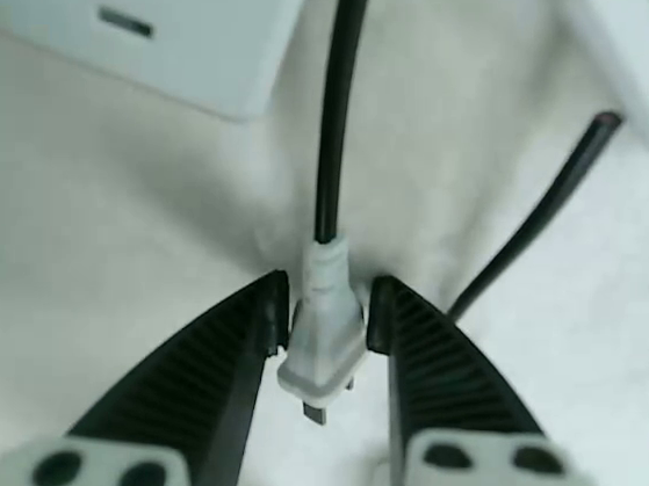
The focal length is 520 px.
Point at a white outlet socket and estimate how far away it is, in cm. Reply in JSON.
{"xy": [192, 23], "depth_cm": 6.6}
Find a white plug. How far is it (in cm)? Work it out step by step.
Position in the image: (326, 353)
Edges: (293, 321), (363, 338)
Size in the image = sqrt((363 - 293)^2 + (338 - 321)^2) = 72 px
Real size: about 1.7 cm
Distance from the camera = focal length * real size / size in the image = 520 * 1.7 / 72 = 12.3 cm
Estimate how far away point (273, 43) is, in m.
0.067
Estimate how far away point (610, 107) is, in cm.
9.2
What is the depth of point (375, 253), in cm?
11.7
